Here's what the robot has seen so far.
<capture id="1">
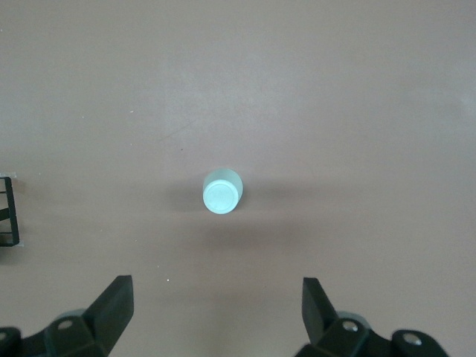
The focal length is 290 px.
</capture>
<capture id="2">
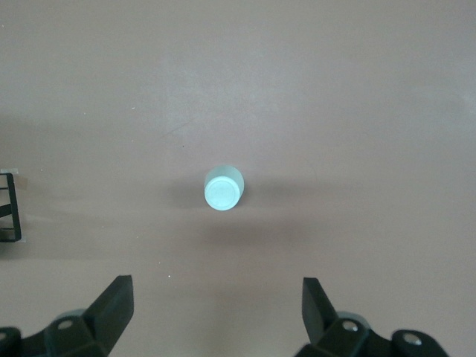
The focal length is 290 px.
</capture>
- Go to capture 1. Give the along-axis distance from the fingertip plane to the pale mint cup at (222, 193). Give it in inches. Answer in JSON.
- {"estimate_in": 11.5}
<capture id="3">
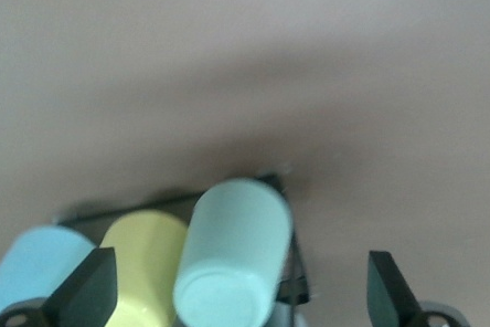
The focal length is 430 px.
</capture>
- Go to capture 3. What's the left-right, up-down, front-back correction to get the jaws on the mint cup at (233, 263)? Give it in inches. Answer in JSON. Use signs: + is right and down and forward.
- {"right_in": -0.5, "down_in": 1.8, "forward_in": 3.4}
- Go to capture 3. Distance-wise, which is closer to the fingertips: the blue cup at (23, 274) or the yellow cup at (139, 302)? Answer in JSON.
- {"estimate": "yellow cup"}
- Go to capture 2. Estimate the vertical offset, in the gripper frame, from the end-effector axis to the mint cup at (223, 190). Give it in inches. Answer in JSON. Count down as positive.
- {"down_in": -0.4}
